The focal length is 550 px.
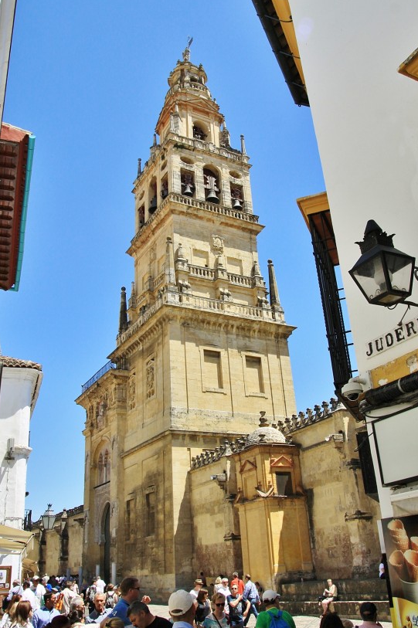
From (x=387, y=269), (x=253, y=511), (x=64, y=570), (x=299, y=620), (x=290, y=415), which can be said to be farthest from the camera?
(x=64, y=570)

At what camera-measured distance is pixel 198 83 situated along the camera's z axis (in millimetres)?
36995

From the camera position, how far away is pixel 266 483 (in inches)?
682

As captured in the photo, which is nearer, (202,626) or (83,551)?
(202,626)

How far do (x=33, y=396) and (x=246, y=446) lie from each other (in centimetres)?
1296

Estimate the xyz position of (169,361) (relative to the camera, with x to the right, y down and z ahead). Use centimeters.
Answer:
(-175, 212, 2490)

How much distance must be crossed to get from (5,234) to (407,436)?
31.6 ft

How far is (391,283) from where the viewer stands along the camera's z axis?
15.1ft

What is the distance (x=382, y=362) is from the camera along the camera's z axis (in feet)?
17.1

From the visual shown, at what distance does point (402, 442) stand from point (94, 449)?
29.2 metres

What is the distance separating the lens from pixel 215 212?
30.4m

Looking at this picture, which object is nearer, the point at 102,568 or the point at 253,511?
the point at 253,511

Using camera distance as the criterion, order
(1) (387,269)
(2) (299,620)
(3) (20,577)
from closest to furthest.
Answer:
(1) (387,269) < (2) (299,620) < (3) (20,577)

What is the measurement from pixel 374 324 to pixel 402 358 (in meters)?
0.56

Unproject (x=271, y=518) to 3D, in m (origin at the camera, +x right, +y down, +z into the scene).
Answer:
(1.87, 6.08, 16.80)

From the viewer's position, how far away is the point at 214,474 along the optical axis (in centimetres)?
2081

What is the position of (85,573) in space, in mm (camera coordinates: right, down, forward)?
(-6201, 13027, 28845)

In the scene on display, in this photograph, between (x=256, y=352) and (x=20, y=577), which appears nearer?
(x=20, y=577)

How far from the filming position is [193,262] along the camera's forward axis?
94.3 ft

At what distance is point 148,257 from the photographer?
31.4m

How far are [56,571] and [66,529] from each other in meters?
4.62

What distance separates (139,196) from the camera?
3534 cm

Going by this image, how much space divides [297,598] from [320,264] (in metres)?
11.2
